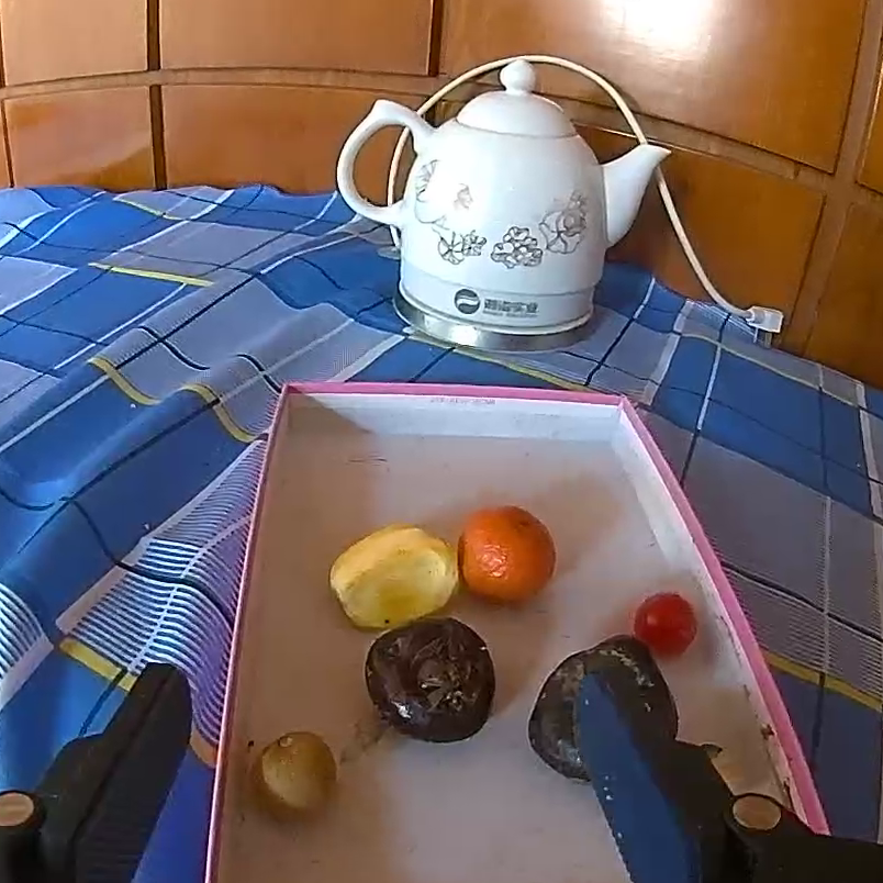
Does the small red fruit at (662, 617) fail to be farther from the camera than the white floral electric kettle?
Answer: Yes
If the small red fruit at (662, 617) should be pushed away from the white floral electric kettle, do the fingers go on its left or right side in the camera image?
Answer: Left
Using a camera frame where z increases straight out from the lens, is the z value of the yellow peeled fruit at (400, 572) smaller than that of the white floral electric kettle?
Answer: Yes
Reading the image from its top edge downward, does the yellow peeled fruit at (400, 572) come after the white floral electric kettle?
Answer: Yes
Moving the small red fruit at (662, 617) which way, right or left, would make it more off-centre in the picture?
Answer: Right
